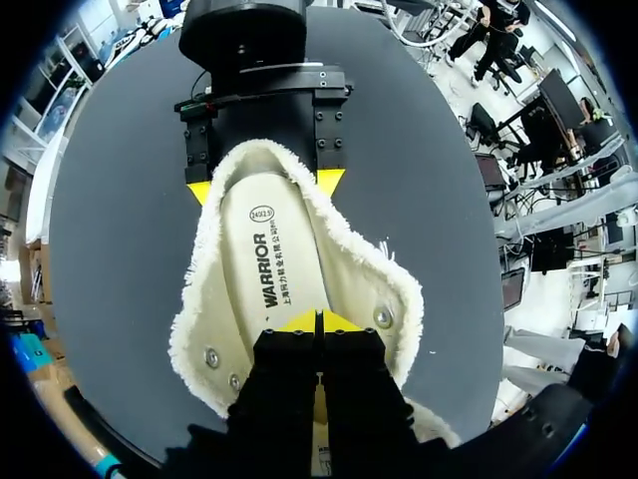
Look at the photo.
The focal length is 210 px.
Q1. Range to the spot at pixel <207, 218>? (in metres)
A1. Approximately 0.100 m.

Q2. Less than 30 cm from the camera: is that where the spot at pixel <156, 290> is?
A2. yes

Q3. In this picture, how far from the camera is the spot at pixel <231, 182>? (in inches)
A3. 5.0 in, roughly.

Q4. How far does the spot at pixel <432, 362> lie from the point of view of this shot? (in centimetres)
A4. I'd estimate 16.3 cm.

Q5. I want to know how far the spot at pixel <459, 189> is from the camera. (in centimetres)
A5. It's about 19.7 cm away.

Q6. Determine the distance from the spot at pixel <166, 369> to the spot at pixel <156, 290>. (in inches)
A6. Somewhere around 3.2 in.

